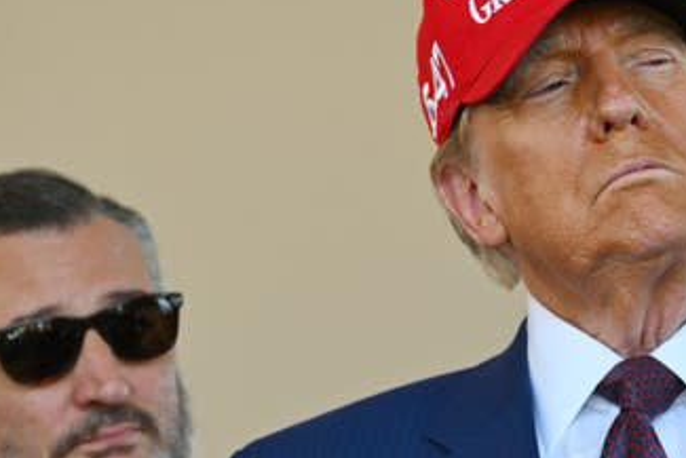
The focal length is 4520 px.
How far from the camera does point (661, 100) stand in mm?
4953

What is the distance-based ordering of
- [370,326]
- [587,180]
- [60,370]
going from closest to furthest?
[587,180]
[60,370]
[370,326]

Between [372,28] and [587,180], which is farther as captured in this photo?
[372,28]

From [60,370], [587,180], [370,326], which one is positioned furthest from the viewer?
[370,326]

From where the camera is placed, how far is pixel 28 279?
699 cm

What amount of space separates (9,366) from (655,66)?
7.05 ft

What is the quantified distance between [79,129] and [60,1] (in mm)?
314

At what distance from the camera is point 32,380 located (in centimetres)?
691

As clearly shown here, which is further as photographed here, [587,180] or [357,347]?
[357,347]

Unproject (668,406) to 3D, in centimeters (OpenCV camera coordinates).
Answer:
(35, 19, 485)

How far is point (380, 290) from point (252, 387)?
0.40 meters

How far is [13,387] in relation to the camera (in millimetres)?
6948

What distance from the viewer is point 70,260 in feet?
23.0

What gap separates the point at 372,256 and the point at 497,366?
535cm

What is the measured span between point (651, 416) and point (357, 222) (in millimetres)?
5715

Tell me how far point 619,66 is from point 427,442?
0.48 metres

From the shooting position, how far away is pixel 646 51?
16.5 feet

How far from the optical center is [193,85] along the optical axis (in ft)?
35.0

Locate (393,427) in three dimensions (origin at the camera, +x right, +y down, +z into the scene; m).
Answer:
(0.06, 0.23, 5.12)

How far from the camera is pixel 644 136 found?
4851 mm

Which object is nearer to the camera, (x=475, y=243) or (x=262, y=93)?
(x=475, y=243)

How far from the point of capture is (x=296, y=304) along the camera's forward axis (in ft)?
34.8

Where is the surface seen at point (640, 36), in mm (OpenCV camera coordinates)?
(331, -213, 5020)
